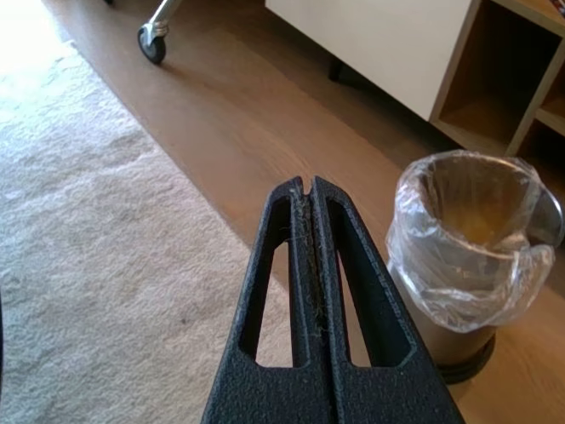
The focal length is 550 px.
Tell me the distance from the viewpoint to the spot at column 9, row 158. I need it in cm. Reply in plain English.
The distance between the lens and the spot at column 9, row 158 is 117.3 centimetres.
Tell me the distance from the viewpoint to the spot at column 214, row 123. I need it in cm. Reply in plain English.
The distance between the lens and the spot at column 214, row 123 is 132.9 centimetres.
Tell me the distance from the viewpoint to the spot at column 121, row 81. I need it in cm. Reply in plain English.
The distance between the lens and the spot at column 121, row 81 is 141.8 centimetres.
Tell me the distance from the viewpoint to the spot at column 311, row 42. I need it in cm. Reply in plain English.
The distance between the lens and the spot at column 311, row 42 is 163.9 centimetres.
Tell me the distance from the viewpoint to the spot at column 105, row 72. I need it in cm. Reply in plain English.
The distance between the lens and the spot at column 105, row 72 is 143.5 centimetres.
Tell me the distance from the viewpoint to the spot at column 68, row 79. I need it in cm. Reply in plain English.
The distance between the lens and the spot at column 68, row 79 is 139.9 centimetres.
